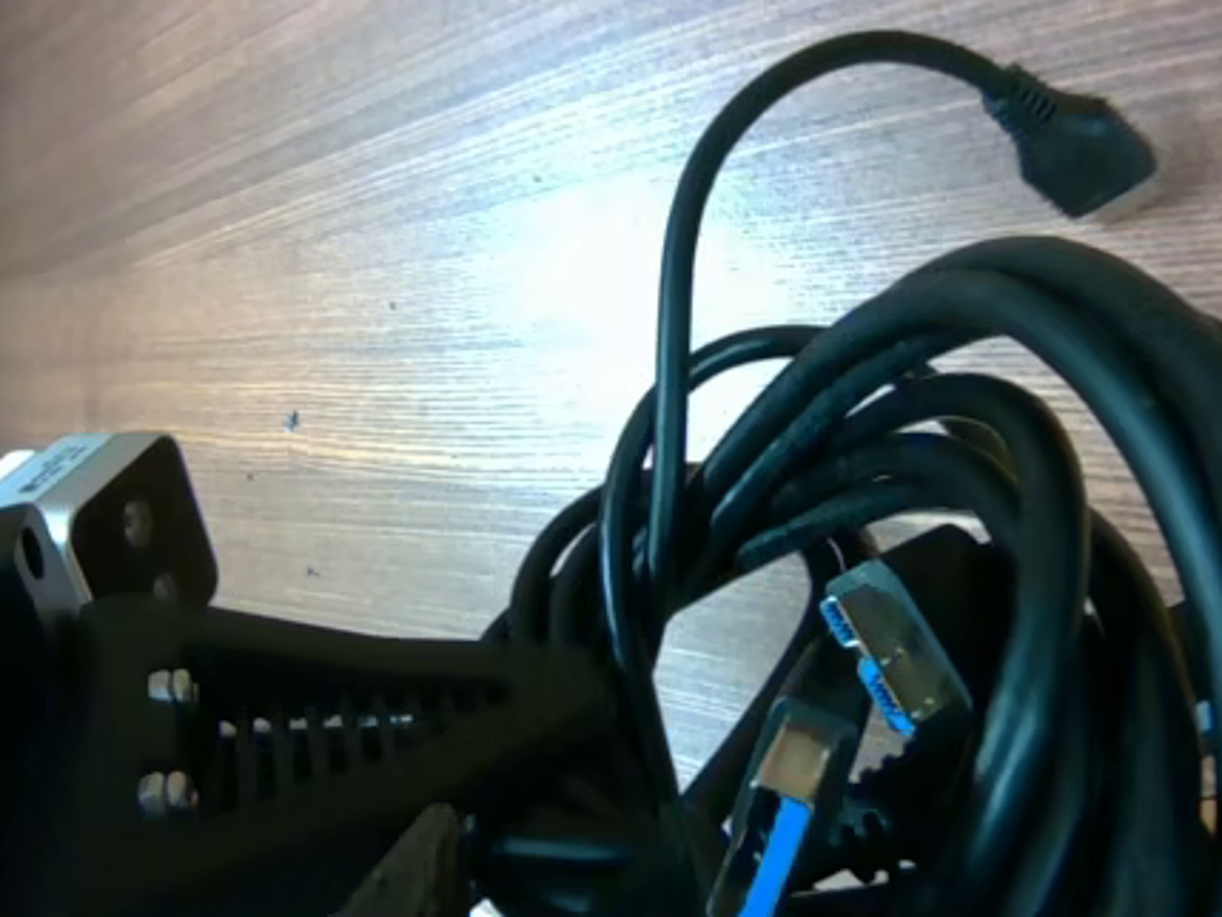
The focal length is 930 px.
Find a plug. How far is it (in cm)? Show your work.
Pixel: (1083, 152)
Endpoints: (1007, 81), (1126, 200)
Span in the image = √((1126 - 1007)² + (200 - 81)²) = 168 px
True span ≈ 3.9 cm
Depth = focal length · true span / span in the image = 930 · 3.9 / 168 = 21.6 cm
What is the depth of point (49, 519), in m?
0.163
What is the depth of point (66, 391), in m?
0.564
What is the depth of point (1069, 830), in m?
0.095
